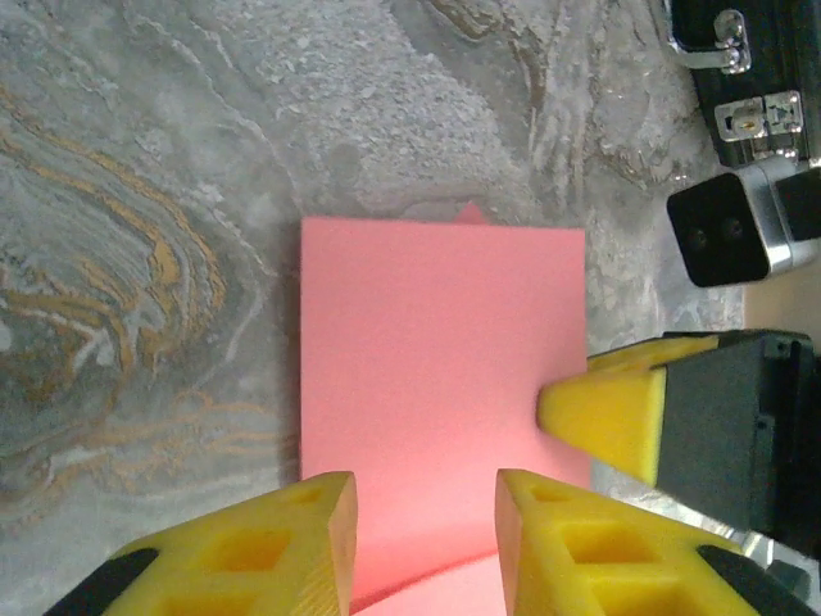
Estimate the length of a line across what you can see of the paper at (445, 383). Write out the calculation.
Actual size ≈ 10.3 cm
Edges: (445, 225), (445, 567)
Size in pixels = 567 − 225 = 342 px
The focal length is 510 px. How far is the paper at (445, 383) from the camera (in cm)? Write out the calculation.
Depth = focal length × actual size / size in pixels = 510 × 10.3 / 342 = 15.4 cm
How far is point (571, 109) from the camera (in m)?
0.22
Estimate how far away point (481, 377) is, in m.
0.16
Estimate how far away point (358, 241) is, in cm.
13.7
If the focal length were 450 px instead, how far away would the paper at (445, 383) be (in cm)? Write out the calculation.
Depth = focal length × actual size / size in pixels = 450 × 10.3 / 342 = 13.6 cm
